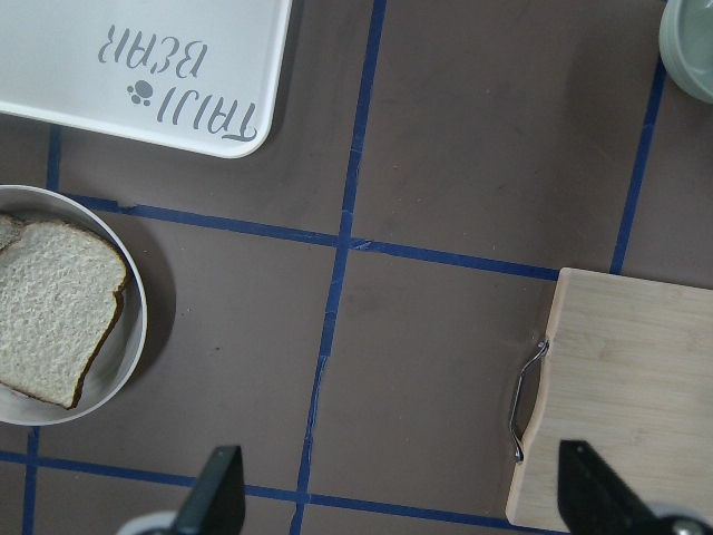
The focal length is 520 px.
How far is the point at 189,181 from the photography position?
16.86 inches

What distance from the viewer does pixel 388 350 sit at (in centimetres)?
45.4

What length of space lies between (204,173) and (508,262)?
26.6 cm

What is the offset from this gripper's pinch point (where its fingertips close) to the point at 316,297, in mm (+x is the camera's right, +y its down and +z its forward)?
(-48, -32, 285)

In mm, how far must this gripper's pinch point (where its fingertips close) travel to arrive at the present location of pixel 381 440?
322

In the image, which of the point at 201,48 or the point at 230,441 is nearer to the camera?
the point at 201,48

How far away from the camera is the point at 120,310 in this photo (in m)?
0.42

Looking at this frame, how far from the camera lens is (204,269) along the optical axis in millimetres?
440

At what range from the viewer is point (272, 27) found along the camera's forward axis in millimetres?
408

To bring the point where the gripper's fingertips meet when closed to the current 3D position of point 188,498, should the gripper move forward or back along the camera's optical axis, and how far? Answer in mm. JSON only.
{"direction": "back", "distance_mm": 43}

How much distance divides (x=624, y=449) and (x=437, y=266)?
9.17 inches

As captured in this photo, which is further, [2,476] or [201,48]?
[2,476]

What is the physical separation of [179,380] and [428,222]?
25.6 centimetres

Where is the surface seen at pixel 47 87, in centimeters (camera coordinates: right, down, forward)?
(-24.8, -14.4, 41.1)

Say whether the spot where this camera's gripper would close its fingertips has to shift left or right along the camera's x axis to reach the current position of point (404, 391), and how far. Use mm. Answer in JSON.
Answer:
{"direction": "right", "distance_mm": 29}

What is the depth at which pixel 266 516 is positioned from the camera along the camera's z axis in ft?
1.56

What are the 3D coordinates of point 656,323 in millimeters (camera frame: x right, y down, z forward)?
(253, 48, 439)

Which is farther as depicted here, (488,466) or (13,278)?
(488,466)

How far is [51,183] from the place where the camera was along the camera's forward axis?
16.86 inches

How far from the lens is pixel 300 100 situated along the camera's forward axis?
42.0 centimetres

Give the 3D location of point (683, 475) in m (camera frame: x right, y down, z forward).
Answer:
(0.291, 0.187, 0.462)

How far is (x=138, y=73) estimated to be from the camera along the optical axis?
1.351 feet

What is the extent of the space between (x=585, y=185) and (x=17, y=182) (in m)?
0.47

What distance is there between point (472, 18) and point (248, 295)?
292 mm

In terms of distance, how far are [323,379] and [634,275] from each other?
0.28 m
